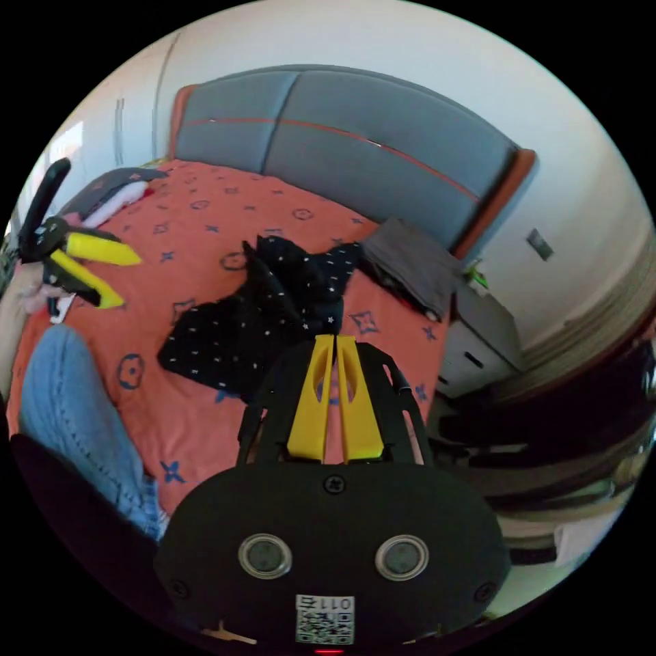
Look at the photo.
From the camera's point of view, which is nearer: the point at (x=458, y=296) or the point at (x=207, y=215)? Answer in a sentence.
The point at (x=207, y=215) is in front.
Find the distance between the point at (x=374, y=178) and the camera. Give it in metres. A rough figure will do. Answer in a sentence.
Its depth is about 0.59m.
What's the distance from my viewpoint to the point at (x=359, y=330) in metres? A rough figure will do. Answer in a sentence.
It's roughly 0.42m from the lens.
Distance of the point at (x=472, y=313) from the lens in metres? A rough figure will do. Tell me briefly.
Maybe 0.68m.
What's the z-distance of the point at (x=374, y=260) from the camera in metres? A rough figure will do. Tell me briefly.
About 0.48m.
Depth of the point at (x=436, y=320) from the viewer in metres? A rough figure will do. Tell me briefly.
0.49m from the camera.
